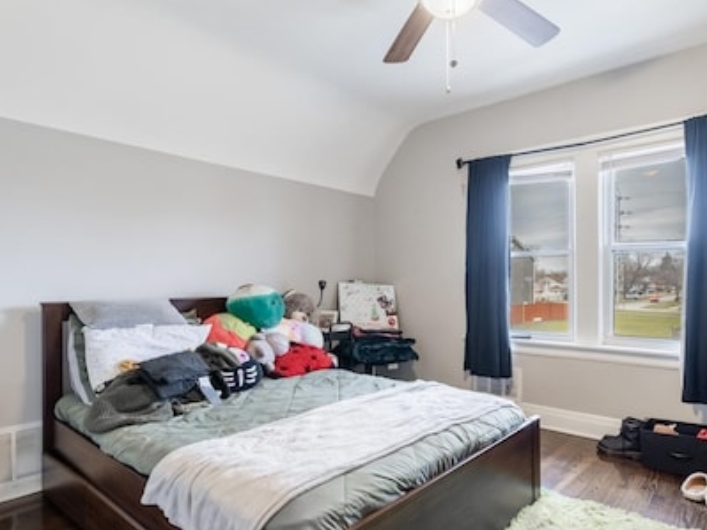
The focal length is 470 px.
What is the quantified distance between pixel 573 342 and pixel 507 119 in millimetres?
1803

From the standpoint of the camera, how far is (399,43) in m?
2.33

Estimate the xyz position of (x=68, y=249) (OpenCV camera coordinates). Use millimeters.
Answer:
(-1626, -82, 2970)

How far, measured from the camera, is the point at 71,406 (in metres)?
2.61

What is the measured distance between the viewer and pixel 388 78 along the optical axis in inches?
136

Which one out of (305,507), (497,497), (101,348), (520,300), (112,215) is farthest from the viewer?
(520,300)

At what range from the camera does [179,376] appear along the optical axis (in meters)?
2.41

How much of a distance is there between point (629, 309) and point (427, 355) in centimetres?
173

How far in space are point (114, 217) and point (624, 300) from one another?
3448 mm

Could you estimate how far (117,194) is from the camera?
3175 millimetres

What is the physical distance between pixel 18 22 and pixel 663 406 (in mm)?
4165

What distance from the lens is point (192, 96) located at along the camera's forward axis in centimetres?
324

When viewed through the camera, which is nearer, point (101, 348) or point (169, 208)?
point (101, 348)

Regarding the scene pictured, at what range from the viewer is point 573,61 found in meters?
3.02

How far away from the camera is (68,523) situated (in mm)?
2398

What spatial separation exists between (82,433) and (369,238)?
9.60 ft

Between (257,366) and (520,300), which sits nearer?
(257,366)

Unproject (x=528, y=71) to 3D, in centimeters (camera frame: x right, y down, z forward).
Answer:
(123, -133, 321)

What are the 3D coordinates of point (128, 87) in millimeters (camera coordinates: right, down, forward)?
(-1295, -1032, 3013)

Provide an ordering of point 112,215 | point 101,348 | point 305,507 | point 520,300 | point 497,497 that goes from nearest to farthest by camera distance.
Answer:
1. point 305,507
2. point 497,497
3. point 101,348
4. point 112,215
5. point 520,300

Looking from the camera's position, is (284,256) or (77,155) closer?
(77,155)

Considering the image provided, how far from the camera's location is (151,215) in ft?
10.9

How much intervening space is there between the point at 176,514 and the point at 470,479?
1.05 m
